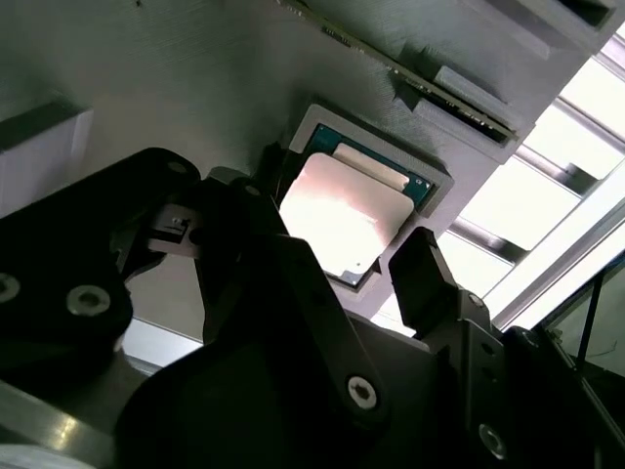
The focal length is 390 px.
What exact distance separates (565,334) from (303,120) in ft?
4.387

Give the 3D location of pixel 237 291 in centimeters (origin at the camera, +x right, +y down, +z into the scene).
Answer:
(-1.9, 1.6, 10.1)

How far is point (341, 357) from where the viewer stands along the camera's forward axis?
70 millimetres

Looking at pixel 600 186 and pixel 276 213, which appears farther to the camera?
pixel 600 186

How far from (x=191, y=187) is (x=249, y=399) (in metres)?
0.061

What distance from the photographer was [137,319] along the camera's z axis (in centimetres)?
19.4

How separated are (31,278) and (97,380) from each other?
0.065 ft

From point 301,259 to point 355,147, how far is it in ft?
0.202

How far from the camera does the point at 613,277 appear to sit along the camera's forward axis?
104.4 centimetres

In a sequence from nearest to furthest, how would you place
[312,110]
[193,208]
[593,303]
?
1. [193,208]
2. [312,110]
3. [593,303]

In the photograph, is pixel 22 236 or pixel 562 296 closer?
pixel 22 236

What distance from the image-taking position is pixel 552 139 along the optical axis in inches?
5.75

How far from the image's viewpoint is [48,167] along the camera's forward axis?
0.421ft

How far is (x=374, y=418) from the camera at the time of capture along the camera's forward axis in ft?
0.204

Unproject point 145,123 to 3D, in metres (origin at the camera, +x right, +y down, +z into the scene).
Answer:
(-0.060, -0.039, 0.140)

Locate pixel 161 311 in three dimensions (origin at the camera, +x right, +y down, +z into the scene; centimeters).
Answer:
(-7.3, 3.9, 18.9)

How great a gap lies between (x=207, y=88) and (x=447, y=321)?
0.109 m

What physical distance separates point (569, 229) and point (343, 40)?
12.9 centimetres

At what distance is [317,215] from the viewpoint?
0.148 meters

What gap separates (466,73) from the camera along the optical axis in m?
0.130

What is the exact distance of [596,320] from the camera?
1.142m

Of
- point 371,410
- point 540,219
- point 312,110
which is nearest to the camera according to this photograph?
point 371,410
